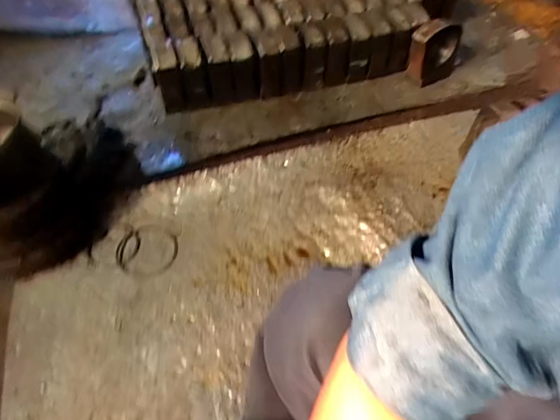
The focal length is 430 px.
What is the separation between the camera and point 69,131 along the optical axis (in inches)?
47.92

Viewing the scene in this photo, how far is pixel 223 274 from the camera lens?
97.0 centimetres

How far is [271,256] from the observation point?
1.00 metres

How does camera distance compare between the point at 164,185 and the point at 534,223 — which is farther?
the point at 164,185

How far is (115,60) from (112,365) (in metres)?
1.24

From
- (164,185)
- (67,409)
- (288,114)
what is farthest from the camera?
(288,114)

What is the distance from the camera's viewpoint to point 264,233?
3.350ft

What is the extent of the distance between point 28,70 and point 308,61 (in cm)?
106.0

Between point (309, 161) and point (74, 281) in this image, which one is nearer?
point (74, 281)

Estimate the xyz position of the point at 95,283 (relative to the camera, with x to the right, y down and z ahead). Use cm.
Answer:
(-40.3, 16.0, 94.2)

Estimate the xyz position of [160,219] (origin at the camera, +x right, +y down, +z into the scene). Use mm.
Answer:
(-292, 24, 1054)

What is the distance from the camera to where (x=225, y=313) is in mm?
900

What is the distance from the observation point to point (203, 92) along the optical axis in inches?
52.29

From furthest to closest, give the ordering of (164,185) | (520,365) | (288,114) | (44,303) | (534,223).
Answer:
1. (288,114)
2. (164,185)
3. (44,303)
4. (520,365)
5. (534,223)

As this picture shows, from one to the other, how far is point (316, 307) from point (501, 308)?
164mm

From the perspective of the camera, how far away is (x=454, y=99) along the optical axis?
4.432 ft

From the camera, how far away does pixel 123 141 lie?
48.25 inches

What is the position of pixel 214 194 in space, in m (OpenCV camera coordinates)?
(-0.161, -0.039, 1.062)

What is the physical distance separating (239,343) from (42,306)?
0.42m

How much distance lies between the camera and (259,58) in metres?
1.29

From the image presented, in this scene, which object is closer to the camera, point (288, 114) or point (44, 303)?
point (44, 303)

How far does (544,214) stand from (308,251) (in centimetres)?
77.8

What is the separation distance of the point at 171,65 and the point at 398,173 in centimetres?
70.3
